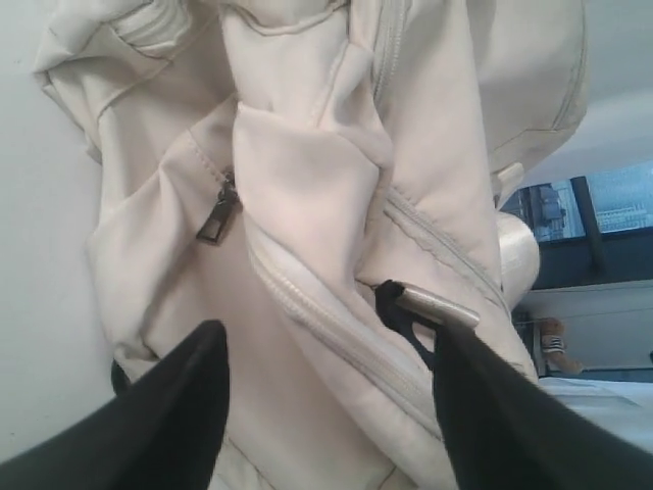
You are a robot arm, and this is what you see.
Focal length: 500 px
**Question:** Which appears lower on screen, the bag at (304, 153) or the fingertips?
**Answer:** the fingertips

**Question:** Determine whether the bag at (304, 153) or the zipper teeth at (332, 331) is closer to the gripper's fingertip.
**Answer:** zipper teeth

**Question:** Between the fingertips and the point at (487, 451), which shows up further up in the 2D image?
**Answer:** the fingertips

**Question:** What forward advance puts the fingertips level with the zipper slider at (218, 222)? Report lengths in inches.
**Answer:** 4.8

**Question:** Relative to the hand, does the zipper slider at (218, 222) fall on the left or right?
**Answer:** left

